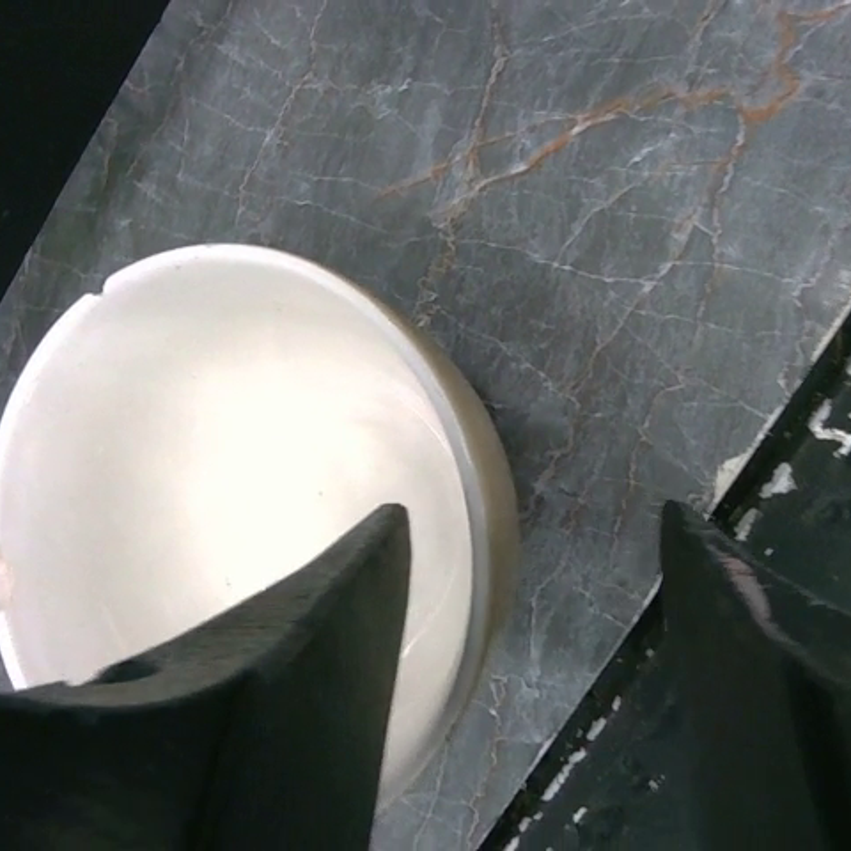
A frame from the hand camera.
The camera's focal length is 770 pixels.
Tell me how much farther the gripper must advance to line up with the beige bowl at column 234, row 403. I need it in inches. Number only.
1.5
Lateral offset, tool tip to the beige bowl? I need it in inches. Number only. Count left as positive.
2.7
